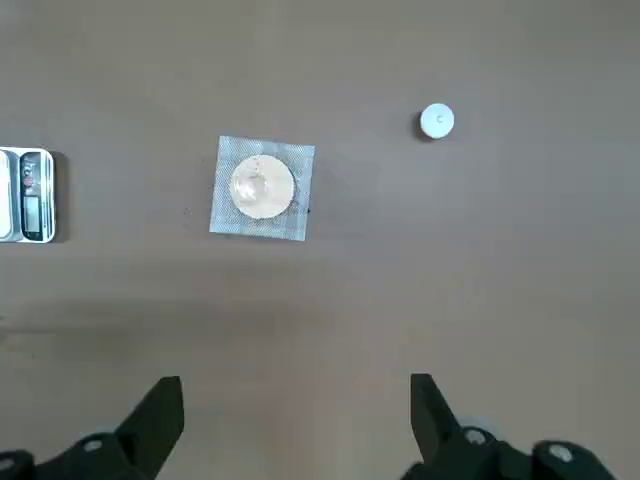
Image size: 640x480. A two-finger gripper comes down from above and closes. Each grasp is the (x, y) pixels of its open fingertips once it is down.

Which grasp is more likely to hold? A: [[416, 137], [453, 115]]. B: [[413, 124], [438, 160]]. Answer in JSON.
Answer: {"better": "A", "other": "slips"}

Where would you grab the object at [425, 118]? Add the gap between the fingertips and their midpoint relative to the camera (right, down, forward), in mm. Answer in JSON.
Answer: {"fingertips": [[419, 105], [445, 142]], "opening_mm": 71, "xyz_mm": [179, -189, 620]}

